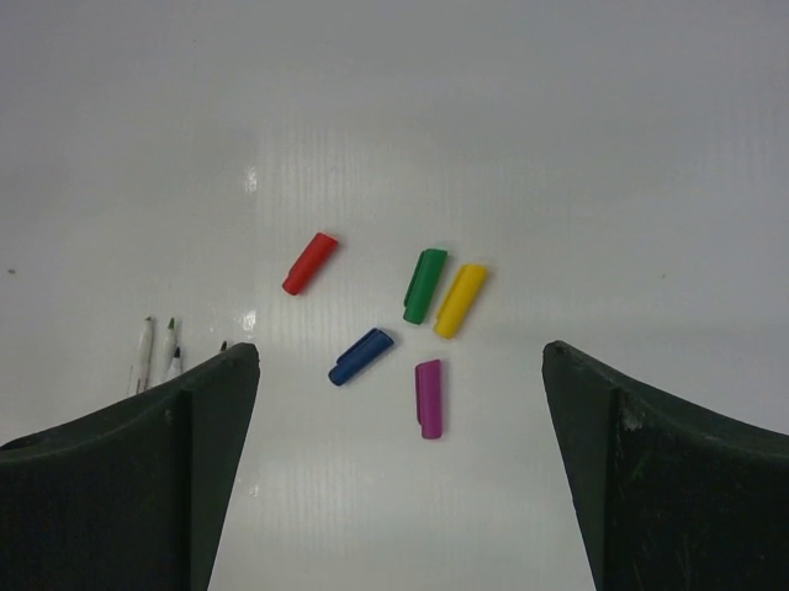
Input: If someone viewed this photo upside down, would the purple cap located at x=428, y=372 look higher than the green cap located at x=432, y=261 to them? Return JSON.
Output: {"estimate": "yes"}
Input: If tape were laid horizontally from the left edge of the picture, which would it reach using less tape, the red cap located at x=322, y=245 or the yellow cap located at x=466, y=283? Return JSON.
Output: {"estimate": "the red cap"}
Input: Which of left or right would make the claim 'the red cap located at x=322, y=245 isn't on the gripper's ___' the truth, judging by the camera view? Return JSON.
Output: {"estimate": "right"}
